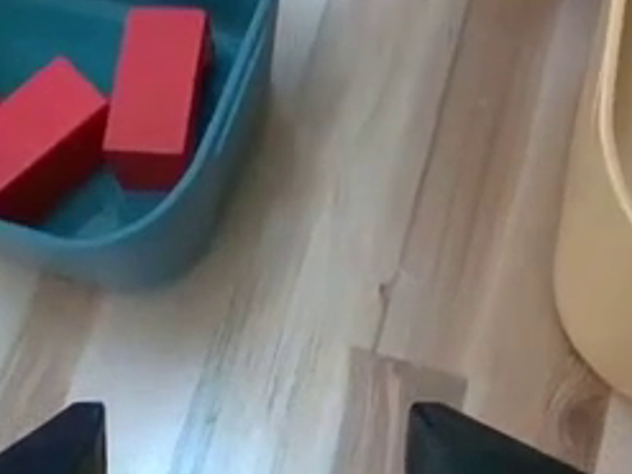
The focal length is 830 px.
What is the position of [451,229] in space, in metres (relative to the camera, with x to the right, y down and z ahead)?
(0.046, -0.002, 0.307)

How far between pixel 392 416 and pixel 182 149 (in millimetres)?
115

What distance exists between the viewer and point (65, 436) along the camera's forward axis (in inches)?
3.51

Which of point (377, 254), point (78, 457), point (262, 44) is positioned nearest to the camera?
point (78, 457)

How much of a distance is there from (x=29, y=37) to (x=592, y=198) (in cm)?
24.0

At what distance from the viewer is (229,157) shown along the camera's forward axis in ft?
0.907

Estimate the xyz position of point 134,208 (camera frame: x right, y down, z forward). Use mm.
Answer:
(-69, -11, 307)

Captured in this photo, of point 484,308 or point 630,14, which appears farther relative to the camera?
point 630,14

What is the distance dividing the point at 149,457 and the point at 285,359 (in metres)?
0.058

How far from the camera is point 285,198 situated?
31.3 centimetres

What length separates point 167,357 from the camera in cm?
28.9

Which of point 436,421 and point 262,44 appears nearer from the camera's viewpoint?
point 436,421

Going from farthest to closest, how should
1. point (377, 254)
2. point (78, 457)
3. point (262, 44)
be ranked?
1. point (377, 254)
2. point (262, 44)
3. point (78, 457)

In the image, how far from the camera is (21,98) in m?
0.294

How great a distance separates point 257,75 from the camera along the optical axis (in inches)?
11.14

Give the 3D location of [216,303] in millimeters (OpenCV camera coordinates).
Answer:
(-37, 24, 297)

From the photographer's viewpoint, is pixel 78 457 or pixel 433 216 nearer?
pixel 78 457

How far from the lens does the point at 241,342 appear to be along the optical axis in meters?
0.291

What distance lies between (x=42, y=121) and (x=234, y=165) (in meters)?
0.071

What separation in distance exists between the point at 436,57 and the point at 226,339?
0.137 metres

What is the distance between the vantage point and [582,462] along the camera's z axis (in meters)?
0.275

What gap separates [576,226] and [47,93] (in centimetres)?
18.3

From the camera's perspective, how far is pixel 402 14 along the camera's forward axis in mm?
344
